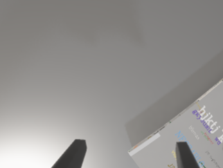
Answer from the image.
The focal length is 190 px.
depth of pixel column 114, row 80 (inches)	9
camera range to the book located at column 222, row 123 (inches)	6
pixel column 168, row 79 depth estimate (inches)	8
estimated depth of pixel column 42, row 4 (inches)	11
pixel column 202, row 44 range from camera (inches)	8
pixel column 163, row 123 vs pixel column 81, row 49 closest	pixel column 163, row 123
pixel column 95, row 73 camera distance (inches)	9
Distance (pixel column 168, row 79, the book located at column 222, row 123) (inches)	3
